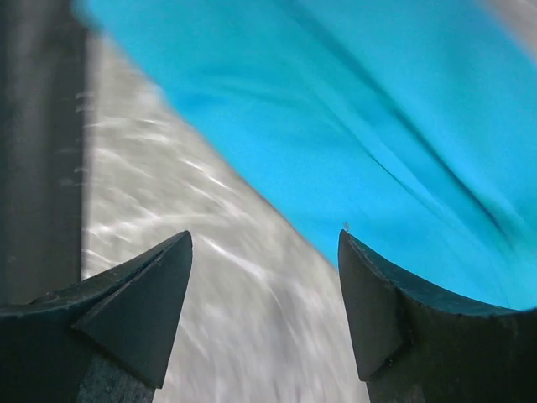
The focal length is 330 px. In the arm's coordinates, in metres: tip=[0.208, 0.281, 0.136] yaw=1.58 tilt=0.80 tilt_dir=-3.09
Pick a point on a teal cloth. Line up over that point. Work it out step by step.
Teal cloth: pixel (379, 117)
Going straight down, the gripper lands at: (276, 210)
Error right in the image ≈ 0.083 m
Error up in the image ≈ 0.075 m
Image right, in the arm's axes = (cos(yaw), sin(yaw)) = (cos(1.58), sin(1.58)) = (-0.009, 1.000)
Image up, in the arm's axes = (-sin(yaw), cos(yaw)) = (-1.000, -0.009)
Move = error right * image right + error up * image up = 0.083 * (-0.009, 1.000) + 0.075 * (-1.000, -0.009) = (-0.076, 0.082) m
New position = tip + move = (0.208, 0.281) + (-0.076, 0.082) = (0.132, 0.363) m
Length of the move = sqrt((-0.076)^2 + 0.082^2) = 0.112 m
Lined up already (within 0.02 m)? 0.112 >= 0.02, so no
